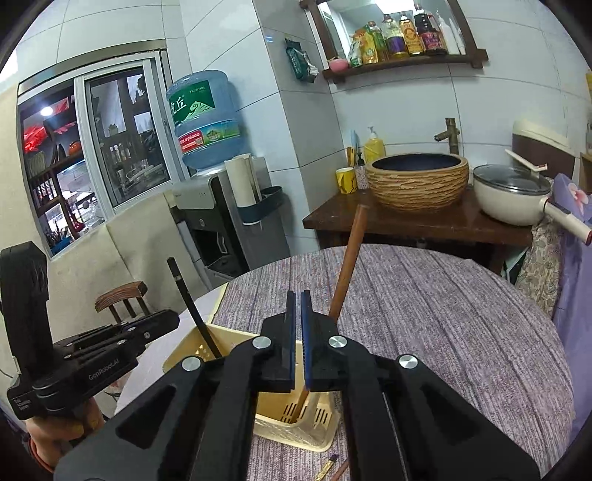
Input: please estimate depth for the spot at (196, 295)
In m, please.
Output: 1.008
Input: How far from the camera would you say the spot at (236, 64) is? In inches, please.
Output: 27.2
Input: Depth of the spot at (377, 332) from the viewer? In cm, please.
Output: 31.5
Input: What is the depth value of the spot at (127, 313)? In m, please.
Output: 0.676
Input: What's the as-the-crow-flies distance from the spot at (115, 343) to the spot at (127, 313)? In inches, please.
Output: 32.2
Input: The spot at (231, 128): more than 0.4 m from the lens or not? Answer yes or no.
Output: Yes.
